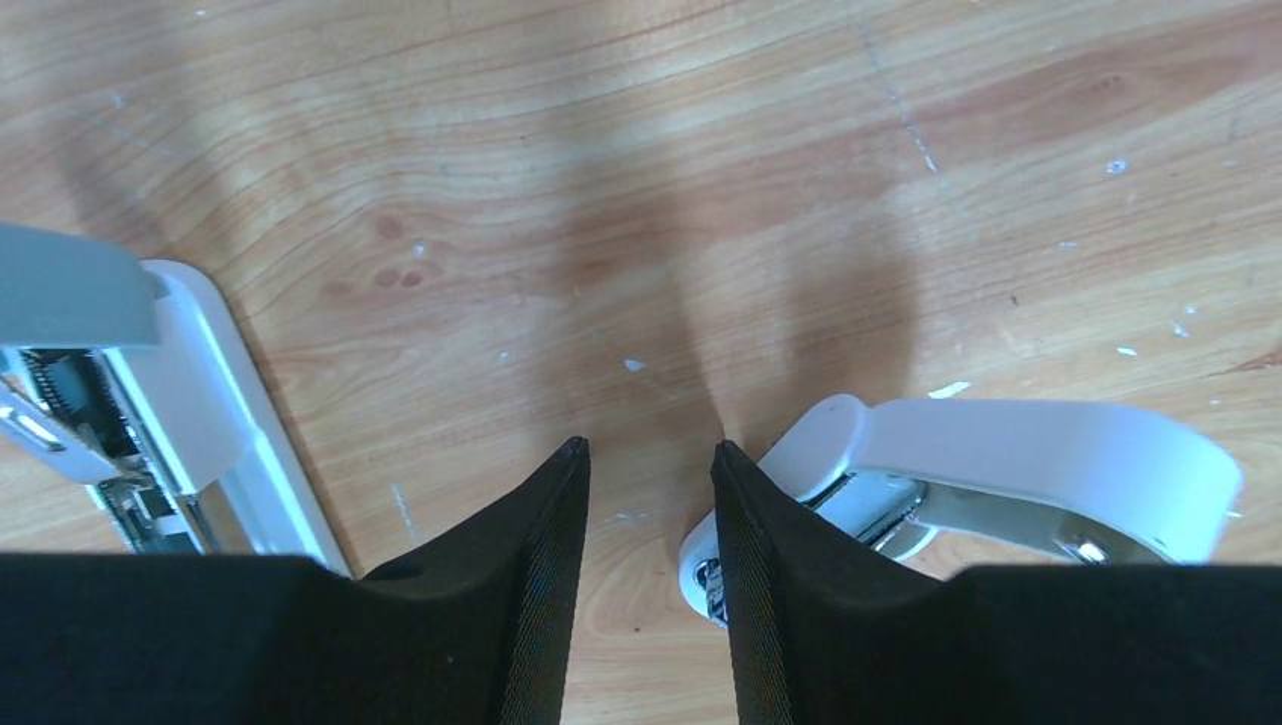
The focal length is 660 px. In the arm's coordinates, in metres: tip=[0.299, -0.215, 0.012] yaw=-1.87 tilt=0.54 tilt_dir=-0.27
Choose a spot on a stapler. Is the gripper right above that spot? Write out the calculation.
Stapler: pixel (135, 404)
Going straight down, the gripper lands at: (649, 445)
Error right in the picture ~ -0.095 m
Error up in the picture ~ 0.019 m
Picture right, in the arm's axes = (cos(yaw), sin(yaw)) = (cos(-1.87), sin(-1.87)) = (-0.295, -0.956)
Picture up, in the arm's axes = (-sin(yaw), cos(yaw)) = (0.956, -0.295)
Move = error right * picture right + error up * picture up = -0.095 * (-0.295, -0.956) + 0.019 * (0.956, -0.295) = (0.046, 0.085) m
New position = tip + move = (0.299, -0.215) + (0.046, 0.085) = (0.345, -0.130) m
Distance to move = sqrt(0.046**2 + 0.085**2) = 0.097 m
Lined up (within 0.02 m)? 0.097 >= 0.02, so no
